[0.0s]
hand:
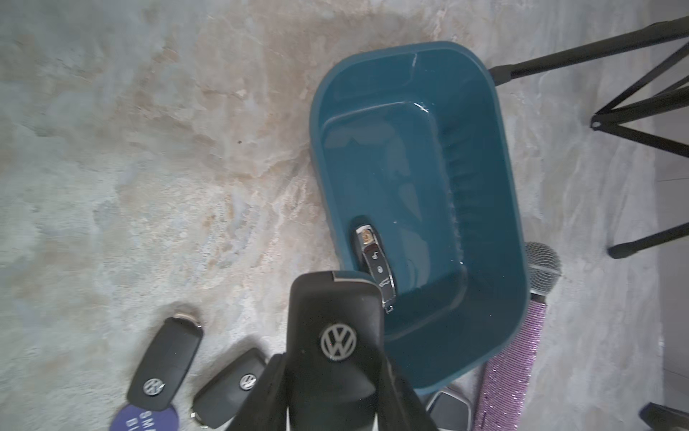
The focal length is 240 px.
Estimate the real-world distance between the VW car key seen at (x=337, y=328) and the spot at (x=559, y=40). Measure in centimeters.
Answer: 43.0
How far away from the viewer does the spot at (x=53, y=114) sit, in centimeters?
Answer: 16.6
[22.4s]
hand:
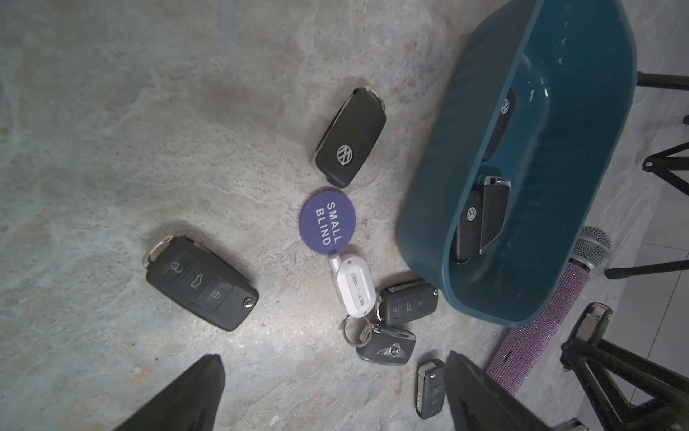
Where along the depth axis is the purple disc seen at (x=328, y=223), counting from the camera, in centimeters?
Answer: 18.4
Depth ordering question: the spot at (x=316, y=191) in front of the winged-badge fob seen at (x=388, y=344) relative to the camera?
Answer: Yes
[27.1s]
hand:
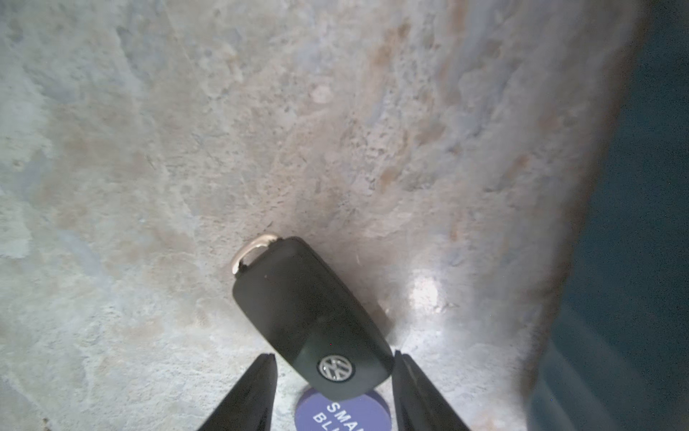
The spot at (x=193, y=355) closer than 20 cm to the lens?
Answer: Yes
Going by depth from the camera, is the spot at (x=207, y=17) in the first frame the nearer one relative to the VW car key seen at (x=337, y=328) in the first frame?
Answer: No
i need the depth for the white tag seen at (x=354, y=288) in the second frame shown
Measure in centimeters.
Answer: 19.6
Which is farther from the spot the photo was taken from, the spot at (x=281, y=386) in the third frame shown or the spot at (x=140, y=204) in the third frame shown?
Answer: spot at (x=281, y=386) in the third frame shown
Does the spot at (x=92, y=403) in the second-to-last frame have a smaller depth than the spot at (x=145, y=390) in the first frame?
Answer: Yes
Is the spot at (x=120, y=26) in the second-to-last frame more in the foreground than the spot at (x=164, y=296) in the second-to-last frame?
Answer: Yes
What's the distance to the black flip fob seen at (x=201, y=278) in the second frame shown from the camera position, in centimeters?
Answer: 14.3
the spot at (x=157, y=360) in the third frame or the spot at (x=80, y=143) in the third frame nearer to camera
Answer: spot at (x=80, y=143) in the third frame
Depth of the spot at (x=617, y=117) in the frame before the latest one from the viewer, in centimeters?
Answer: 22.0
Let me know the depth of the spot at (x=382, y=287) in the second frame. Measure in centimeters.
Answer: 22.5
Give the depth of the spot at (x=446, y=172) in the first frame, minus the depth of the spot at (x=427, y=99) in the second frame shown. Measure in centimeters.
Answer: 5.1
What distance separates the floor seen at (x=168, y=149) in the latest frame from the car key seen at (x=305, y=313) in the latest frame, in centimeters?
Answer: 6.8
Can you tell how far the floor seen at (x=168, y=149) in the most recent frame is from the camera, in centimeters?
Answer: 7.9
